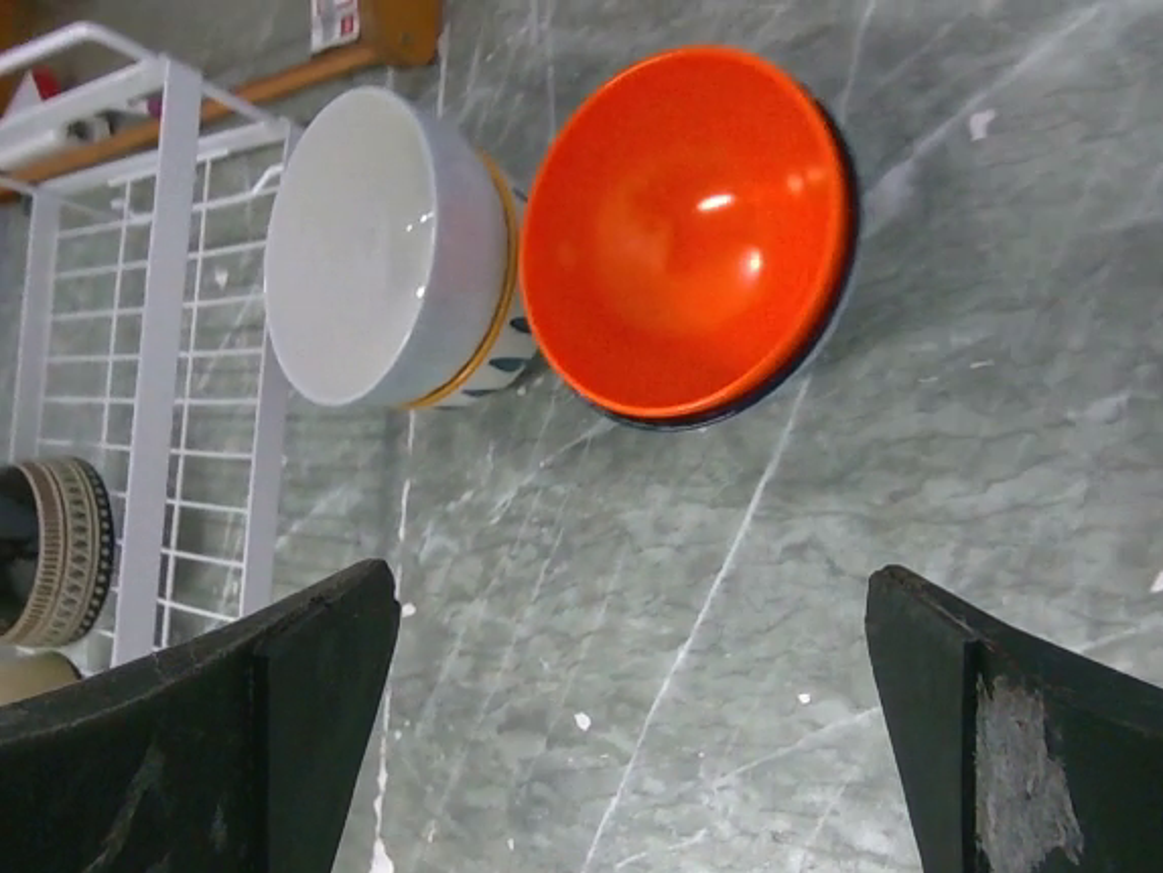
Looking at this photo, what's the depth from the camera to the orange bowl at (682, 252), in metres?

~0.275 metres

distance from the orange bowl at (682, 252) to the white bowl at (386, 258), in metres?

~0.112 metres

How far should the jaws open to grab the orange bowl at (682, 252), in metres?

~0.113 metres

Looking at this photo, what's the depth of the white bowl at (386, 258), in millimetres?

~296 millimetres

